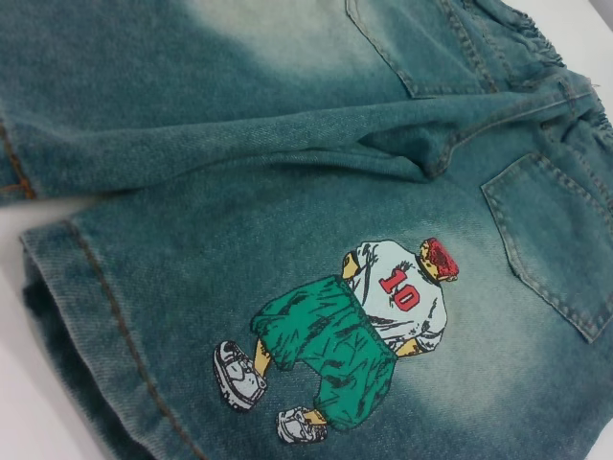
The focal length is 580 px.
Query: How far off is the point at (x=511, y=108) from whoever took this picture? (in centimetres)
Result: 38.8
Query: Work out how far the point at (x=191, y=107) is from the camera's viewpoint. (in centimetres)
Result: 27.1
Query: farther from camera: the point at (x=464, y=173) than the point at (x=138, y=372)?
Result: yes
